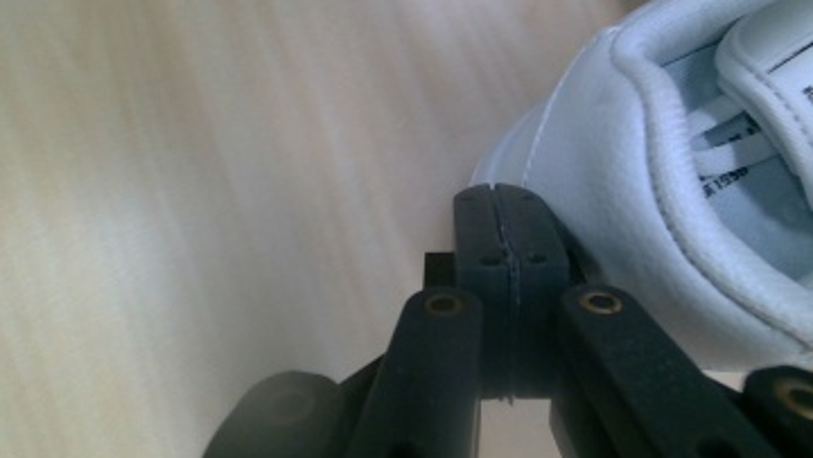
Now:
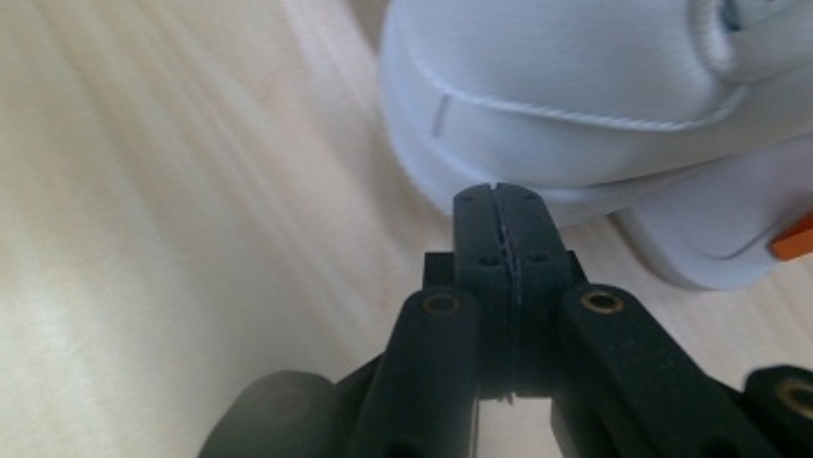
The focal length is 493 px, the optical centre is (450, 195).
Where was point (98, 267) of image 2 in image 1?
[382, 131]
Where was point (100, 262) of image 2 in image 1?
[384, 127]
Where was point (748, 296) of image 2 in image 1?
out of view
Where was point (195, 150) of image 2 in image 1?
[465, 51]
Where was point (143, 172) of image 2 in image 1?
[423, 61]
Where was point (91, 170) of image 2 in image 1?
[382, 52]
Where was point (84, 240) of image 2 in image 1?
[373, 107]
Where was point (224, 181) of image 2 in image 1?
[486, 81]
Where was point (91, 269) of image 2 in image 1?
[377, 131]
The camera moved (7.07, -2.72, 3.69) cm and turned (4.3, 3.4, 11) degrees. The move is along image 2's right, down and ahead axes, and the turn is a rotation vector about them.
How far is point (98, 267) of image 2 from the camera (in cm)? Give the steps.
In image 1: (382, 131)
Lens distortion: small
Corrected for the turn = (382, 131) rotated by (-4.3, -3.4, -11) degrees = (345, 185)
Disparity in x = 345 - 98 = 247 px
Pixels from centre = 345 - 450 = -105 px
Depth = (focal length * move right - pixels from centre * move ahead) / disparity = (493 * 7.07 - (-105) * 3.69) / 247 = (3485.51 - (-387.45)) / 247 = 3872.96 / 247 = 15.7 cm
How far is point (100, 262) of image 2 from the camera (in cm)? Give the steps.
In image 1: (384, 127)
Lens distortion: small
Corrected for the turn = (384, 127) rotated by (-4.3, -3.4, -11) degrees = (346, 180)
Disparity in x = 346 - 100 = 246 px
Pixels from centre = 346 - 450 = -104 px
Depth = (focal length * move right - pixels from centre * move ahead) / disparity = (493 * 7.07 - (-104) * 3.69) / 246 = (3485.51 - (-383.76)) / 246 = 3869.27 / 246 = 15.7 cm
